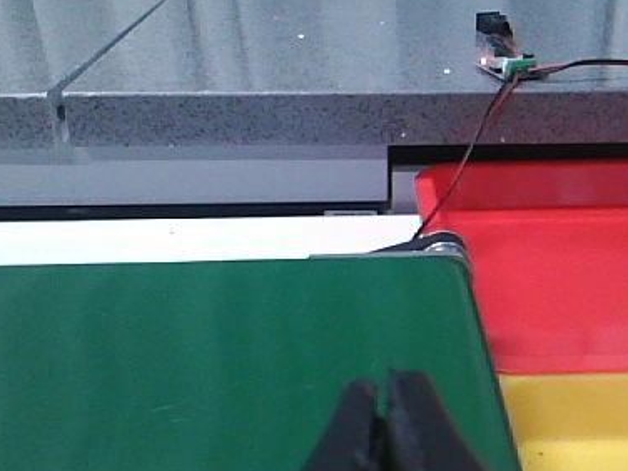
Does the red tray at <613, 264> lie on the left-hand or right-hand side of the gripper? right
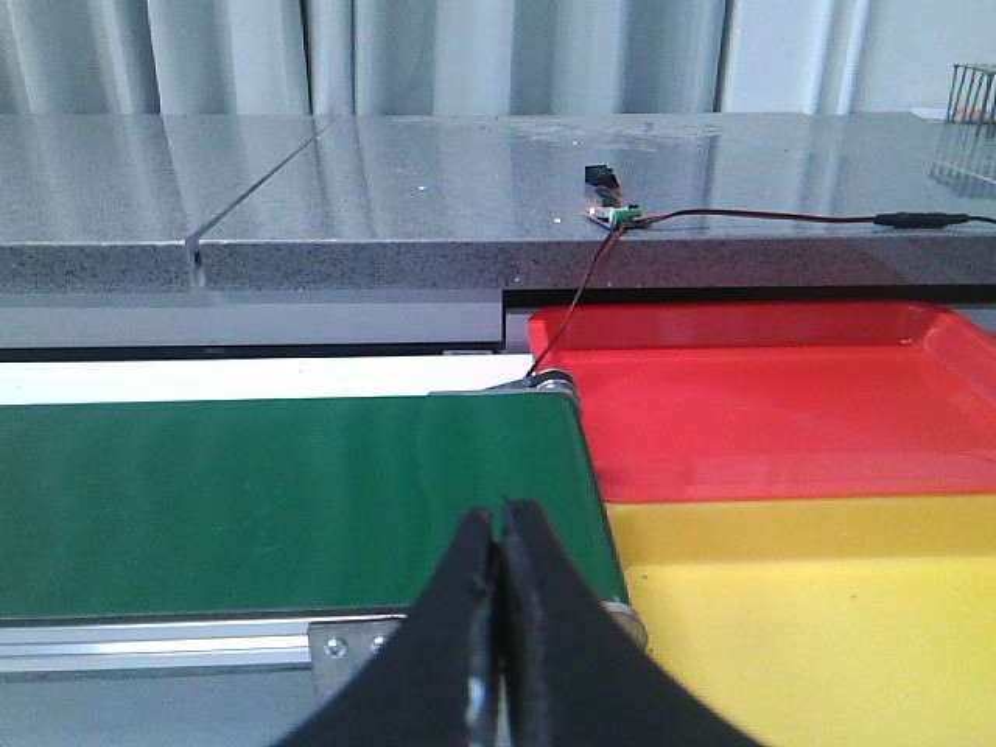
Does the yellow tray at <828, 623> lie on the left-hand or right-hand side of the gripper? right
